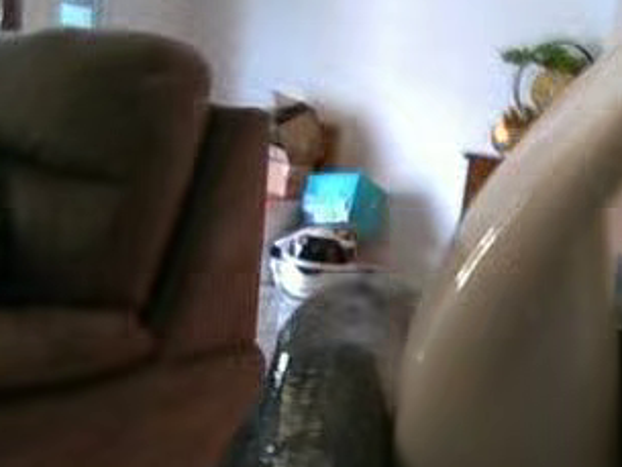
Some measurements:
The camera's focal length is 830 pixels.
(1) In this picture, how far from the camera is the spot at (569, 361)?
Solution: The depth is 6.2 cm.
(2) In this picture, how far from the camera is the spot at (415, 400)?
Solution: The depth is 6.6 cm.
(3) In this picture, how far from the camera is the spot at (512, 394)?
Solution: The depth is 6.2 cm.
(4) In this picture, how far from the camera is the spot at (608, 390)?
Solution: The depth is 6.4 cm.
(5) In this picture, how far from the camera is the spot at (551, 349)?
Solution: The depth is 6.1 cm.
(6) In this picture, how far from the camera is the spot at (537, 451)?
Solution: The depth is 6.2 cm.
